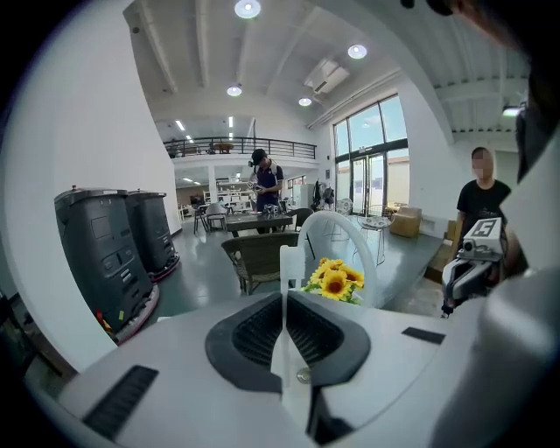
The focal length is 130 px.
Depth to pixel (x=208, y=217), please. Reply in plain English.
I'd say 2.95m.
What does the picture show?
A fisheye view from a gripper shows a bright, high-ceilinged indoor space with people, tables and chairs, large dark machines on the left, and yellow flowers near the jaws.
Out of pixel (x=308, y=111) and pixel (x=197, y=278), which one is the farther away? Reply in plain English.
Pixel (x=308, y=111) is further.
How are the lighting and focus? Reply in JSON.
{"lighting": "bright, with daylight and ceiling lights", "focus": "mostly clear, with blur at the near right edge"}
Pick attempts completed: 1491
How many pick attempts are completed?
1491 pick attempts have been completed.
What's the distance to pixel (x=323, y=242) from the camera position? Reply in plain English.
2.47m or so.
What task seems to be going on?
The gripper seems to be handling a white item next to some yellow flowers, possibly a flower basket's handle.
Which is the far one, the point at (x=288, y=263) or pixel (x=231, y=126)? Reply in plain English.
It would be pixel (x=231, y=126).
